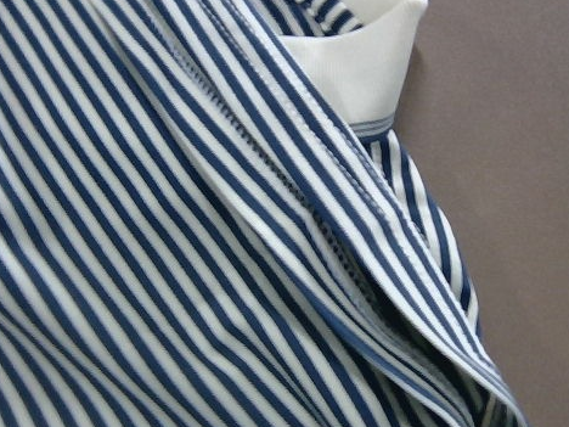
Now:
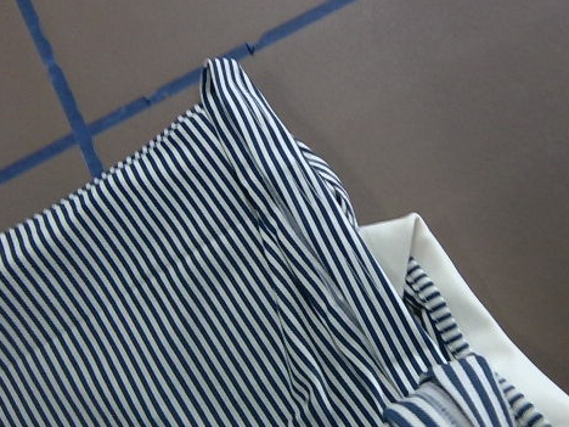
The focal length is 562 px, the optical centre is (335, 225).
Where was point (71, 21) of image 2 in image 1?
out of view
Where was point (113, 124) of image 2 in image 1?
out of view
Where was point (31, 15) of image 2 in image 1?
out of view
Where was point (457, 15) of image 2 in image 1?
out of view
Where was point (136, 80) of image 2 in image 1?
out of view
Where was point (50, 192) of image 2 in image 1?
out of view
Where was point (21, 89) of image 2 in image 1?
out of view
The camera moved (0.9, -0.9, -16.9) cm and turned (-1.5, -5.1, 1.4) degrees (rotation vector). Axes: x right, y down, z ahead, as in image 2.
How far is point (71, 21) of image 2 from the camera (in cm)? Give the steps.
In image 1: out of view, so can't triangulate
Estimated depth: about 40.0 cm
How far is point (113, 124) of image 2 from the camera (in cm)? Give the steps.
In image 1: out of view, so can't triangulate
Estimated depth: about 37.7 cm
